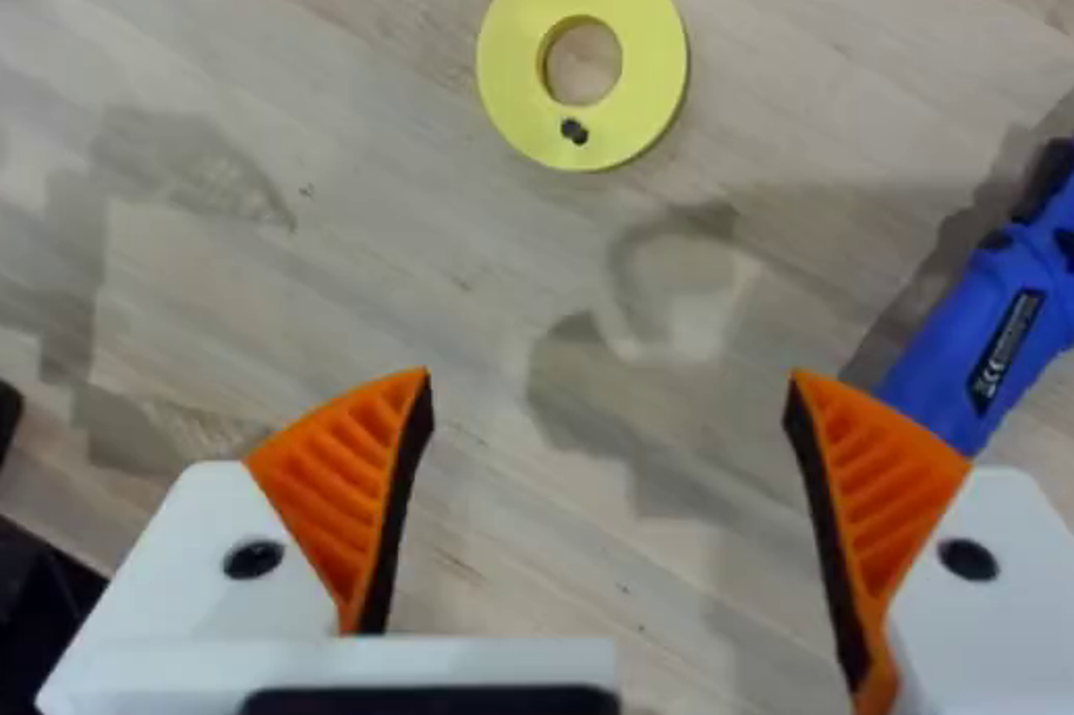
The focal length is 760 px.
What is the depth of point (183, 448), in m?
0.392
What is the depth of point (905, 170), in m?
0.322
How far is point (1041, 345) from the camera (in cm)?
28.8
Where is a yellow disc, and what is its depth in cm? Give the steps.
Pixel: (577, 137)
Endpoints: (477, 77), (685, 77)
Apparent span = 685 − 477 = 208 px
Physical span ≈ 8.8 cm
Distance from the camera = focal length × physical span ÷ apparent span = 760 × 8.8 ÷ 208 = 32.2 cm
